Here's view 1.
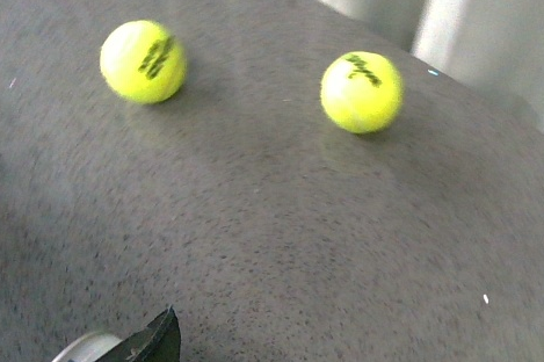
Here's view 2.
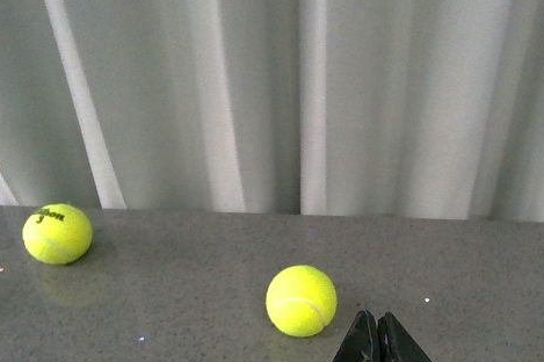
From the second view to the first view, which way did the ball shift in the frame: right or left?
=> left
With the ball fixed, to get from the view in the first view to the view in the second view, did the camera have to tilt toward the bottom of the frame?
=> no
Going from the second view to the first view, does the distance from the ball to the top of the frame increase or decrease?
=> decrease
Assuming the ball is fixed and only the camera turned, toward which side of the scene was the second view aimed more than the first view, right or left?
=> left
